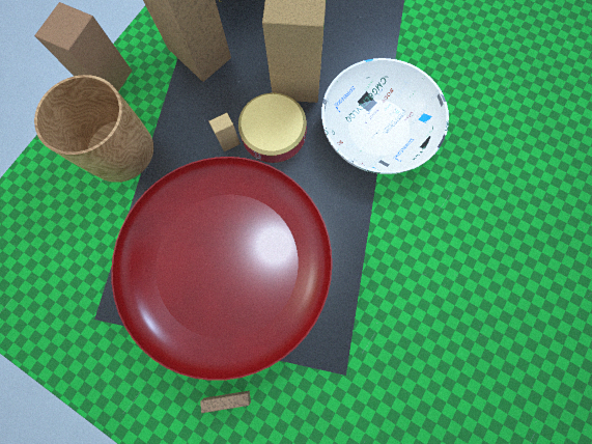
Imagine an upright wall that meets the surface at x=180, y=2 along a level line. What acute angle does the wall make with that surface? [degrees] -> approximately 0 deg
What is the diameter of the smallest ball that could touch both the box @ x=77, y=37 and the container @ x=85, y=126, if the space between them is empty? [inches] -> approximately 1.2 inches
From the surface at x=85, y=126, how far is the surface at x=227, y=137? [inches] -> approximately 7.3 inches
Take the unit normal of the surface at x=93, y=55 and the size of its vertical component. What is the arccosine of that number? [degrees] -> approximately 90 deg
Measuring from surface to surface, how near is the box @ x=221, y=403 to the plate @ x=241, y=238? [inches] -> approximately 0.9 inches
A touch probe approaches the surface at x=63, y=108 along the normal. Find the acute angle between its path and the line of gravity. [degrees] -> approximately 89 deg
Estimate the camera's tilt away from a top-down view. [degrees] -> approximately 12 deg
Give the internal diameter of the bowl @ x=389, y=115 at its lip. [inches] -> approximately 5.8 inches
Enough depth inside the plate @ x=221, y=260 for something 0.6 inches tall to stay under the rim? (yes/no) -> yes
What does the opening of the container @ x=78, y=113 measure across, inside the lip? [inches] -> approximately 3.5 inches
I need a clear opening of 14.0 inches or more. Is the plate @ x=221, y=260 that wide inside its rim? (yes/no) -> no
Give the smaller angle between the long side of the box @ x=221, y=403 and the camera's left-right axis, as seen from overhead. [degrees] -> approximately 9 deg
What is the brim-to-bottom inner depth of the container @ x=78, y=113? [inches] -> approximately 3.9 inches
